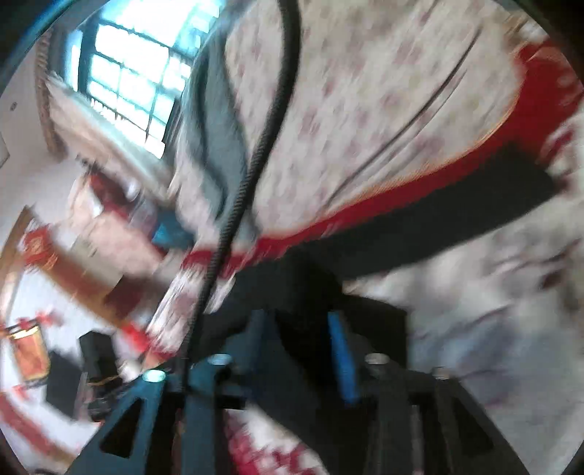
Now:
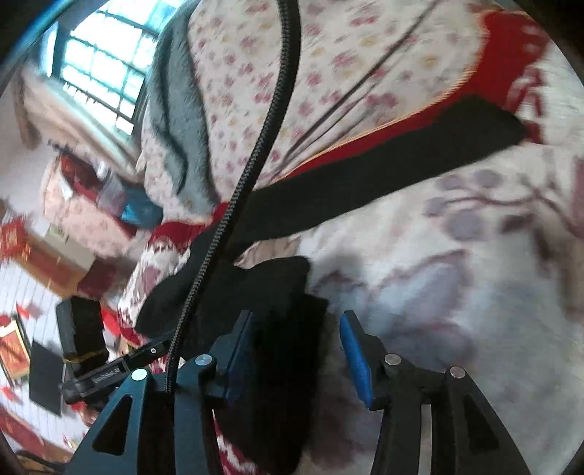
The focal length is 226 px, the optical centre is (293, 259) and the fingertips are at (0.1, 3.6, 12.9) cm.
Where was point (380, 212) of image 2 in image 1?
[441, 270]
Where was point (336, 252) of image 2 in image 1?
[406, 303]
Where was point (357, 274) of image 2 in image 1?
[424, 326]
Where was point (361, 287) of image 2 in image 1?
[427, 337]
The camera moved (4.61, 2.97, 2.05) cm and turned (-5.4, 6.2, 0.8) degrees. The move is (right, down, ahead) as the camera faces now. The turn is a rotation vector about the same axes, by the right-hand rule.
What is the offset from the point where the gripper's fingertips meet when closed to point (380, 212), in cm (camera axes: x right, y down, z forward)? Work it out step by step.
Match in image 1: (441, 270)
Lens distortion: too large to triangulate
Estimated depth ≈ 17.5 cm
Right of the camera ≈ 7.2 cm
Down from the camera ≈ -3.9 cm
Offset = (right, down, depth) - fingertips = (7.2, -3.9, 17.5) - (0.1, 3.6, 12.9) = (7.1, -7.5, 4.6) cm
Between the fingers? no
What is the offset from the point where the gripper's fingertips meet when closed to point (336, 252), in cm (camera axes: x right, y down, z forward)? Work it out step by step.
Match in image 1: (406, 303)
Lens distortion: too large to triangulate
Estimated depth ≈ 18.3 cm
Right of the camera = (x - centre x) · depth / focal length = (336 - 293) · 18.3 / 226 = 3.5 cm
Down from the camera = (y - centre y) · depth / focal length = (252 - 259) · 18.3 / 226 = -0.6 cm
Offset = (right, down, depth) - fingertips = (3.5, -0.6, 18.3) - (0.1, 3.6, 12.9) = (3.4, -4.2, 5.4) cm
Between the fingers? no
